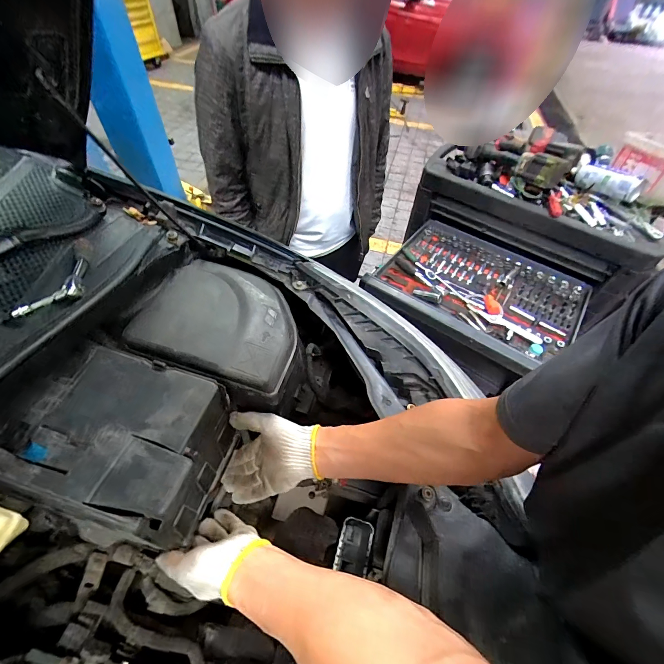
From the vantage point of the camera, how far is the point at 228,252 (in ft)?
1.99

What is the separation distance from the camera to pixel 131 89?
1.55 meters

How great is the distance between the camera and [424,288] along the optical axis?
946mm

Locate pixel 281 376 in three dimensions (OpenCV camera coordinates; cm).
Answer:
(-7.8, 6.9, 50.2)

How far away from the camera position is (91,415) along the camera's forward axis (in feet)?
1.35

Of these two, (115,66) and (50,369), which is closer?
(50,369)

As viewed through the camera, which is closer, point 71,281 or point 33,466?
point 33,466

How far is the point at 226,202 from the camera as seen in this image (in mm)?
843

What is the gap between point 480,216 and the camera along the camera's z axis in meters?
1.01

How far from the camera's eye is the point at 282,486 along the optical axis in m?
0.49

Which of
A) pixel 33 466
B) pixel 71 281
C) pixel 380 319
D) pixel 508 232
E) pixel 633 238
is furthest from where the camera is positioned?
pixel 508 232

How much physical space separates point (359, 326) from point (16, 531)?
49.0cm

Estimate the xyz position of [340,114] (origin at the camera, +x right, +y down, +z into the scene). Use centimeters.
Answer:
(1.9, -48.5, 72.6)

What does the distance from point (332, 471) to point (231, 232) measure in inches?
17.83

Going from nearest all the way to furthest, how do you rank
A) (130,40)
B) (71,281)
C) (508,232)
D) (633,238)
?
1. (71,281)
2. (633,238)
3. (508,232)
4. (130,40)

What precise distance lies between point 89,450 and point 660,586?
519 mm

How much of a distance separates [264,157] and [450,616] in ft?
2.95

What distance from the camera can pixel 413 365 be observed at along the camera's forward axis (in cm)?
57.7

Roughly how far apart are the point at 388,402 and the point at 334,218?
1.974 feet

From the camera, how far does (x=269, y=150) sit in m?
0.76

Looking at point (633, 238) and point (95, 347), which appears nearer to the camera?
point (95, 347)

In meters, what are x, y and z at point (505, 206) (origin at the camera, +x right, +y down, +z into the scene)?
(0.501, -0.361, 0.938)

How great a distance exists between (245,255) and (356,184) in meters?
0.47
